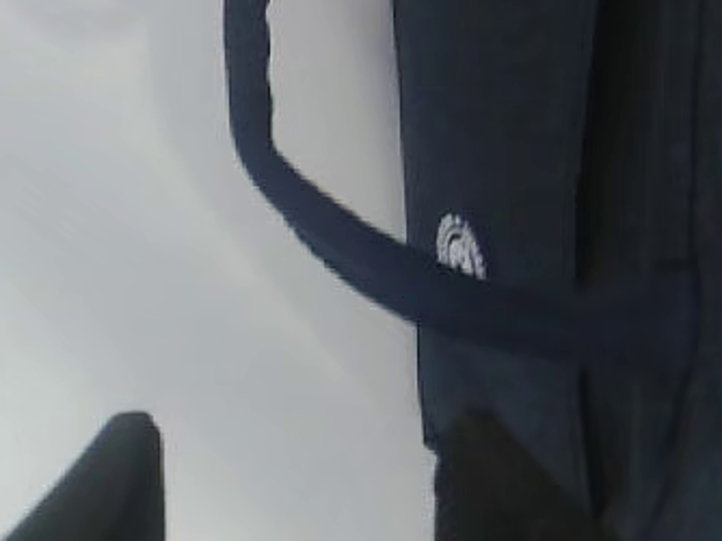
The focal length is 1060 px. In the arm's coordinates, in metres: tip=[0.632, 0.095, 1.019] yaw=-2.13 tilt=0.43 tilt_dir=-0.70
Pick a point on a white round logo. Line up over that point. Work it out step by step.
White round logo: pixel (463, 241)
Where the gripper would land: (243, 338)
Offset right in the picture: about 0.060 m
Offset up in the picture: about 0.033 m
Picture right, in the arm's axes = (cos(yaw), sin(yaw)) = (cos(-2.13), sin(-2.13)) = (-0.531, -0.848)
Picture up, in the arm's axes = (-sin(yaw), cos(yaw)) = (0.848, -0.531)
Move = offset right * picture right + offset up * picture up = 0.060 * (-0.531, -0.848) + 0.033 * (0.848, -0.531) = (-0.004, -0.068) m
New position = tip + move = (0.632, 0.095) + (-0.004, -0.068) = (0.628, 0.027) m
Distance to move = sqrt((-0.004)^2 + (-0.068)^2) = 0.068 m
Lined up before the move (within 0.02 m)? 0.068 >= 0.02, so no
